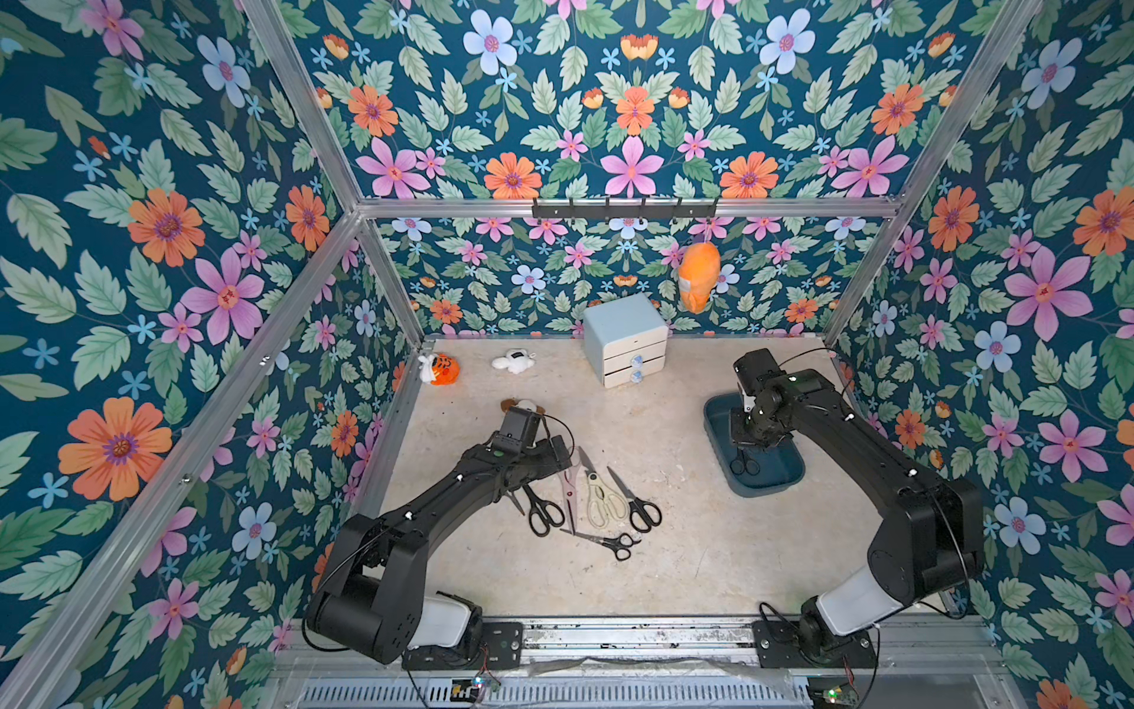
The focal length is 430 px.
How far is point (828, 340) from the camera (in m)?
1.248
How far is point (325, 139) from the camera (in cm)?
82.8
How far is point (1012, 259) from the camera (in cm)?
71.8
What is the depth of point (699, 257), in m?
0.977
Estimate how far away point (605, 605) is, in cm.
79.9
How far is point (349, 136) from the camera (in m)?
0.849
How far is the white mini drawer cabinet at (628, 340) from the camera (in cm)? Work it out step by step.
Endpoints: (620, 298), (635, 383)
Real span ~ 21.9 cm
Span in the image = sqrt((635 - 620)**2 + (383 - 298)**2) = 86 px
Depth = focal length * real span / span in the image = 430 * 21.9 / 86 = 109.5 cm
